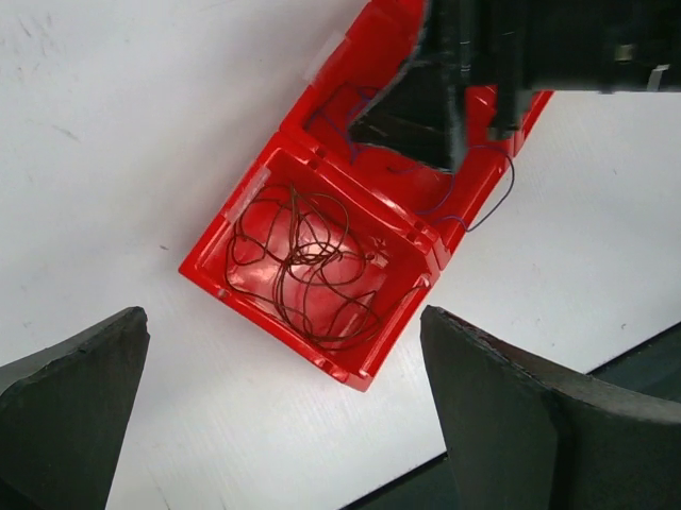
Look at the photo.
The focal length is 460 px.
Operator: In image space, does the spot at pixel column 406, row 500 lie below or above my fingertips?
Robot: below
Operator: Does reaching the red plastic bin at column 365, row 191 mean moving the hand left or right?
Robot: right
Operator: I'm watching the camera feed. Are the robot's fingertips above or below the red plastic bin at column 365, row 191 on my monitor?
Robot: below
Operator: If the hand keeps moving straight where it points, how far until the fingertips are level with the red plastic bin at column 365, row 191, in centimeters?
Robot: 16.9
